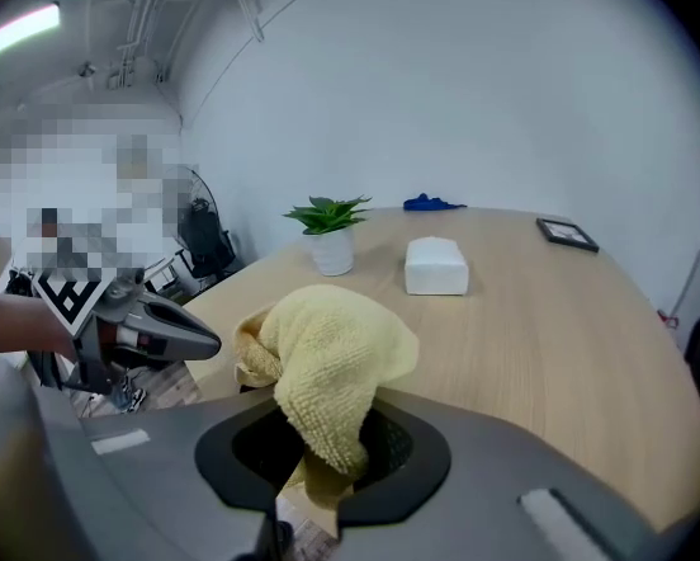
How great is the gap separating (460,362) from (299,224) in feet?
4.464

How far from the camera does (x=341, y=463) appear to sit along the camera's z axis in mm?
59

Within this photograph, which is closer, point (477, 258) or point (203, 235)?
point (477, 258)

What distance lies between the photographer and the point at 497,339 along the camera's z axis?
189 mm

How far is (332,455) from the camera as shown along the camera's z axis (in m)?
0.059

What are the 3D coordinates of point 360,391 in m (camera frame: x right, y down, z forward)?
(0.005, 0.045, 0.071)

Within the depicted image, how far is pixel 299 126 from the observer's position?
92.7 centimetres

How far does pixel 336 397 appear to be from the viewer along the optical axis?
0.066 meters

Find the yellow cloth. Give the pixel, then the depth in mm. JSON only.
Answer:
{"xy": [329, 339], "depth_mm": 70}

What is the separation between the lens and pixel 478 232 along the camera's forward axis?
0.472 m

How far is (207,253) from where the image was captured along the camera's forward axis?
1.691 metres

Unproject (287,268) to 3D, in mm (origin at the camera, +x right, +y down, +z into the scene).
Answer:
(-164, -33, 484)

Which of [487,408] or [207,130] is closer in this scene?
[487,408]

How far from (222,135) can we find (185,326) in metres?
1.991

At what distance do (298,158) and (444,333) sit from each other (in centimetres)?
124.5

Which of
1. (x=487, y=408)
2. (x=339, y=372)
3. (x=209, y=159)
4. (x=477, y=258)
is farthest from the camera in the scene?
(x=209, y=159)

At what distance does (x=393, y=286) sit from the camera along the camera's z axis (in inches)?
12.81

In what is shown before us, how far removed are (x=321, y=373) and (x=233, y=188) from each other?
2055 millimetres
